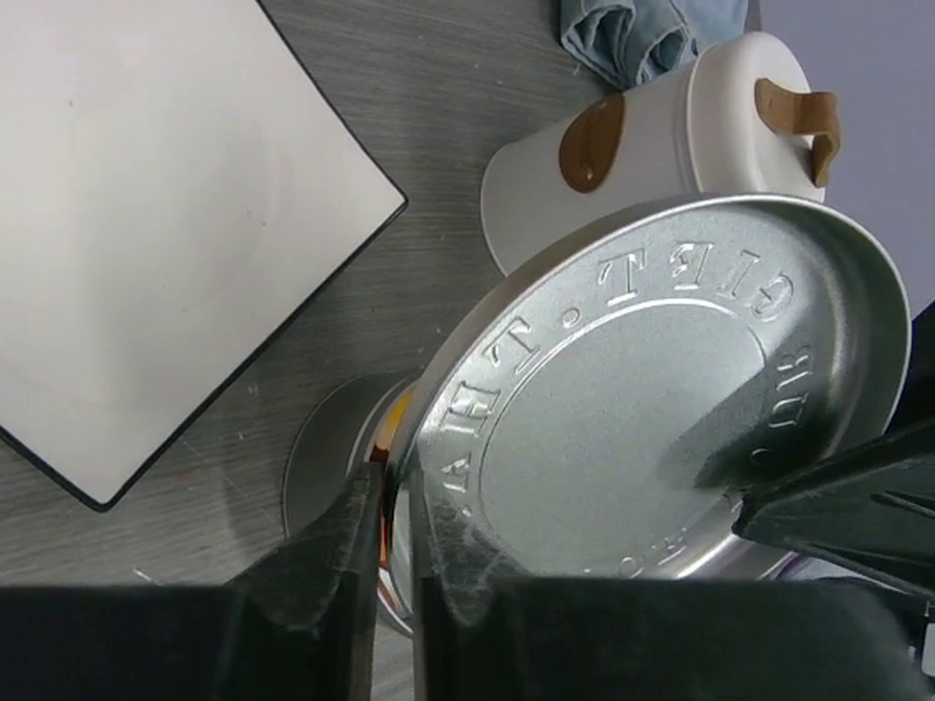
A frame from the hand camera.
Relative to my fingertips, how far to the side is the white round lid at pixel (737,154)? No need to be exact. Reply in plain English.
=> Probably 15 cm to the right.
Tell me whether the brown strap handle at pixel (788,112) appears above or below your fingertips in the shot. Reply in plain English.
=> In the shot, the brown strap handle at pixel (788,112) is above the fingertips.
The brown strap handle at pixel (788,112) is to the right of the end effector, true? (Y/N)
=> Y
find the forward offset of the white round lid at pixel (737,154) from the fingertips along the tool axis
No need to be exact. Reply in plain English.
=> About 19 cm.
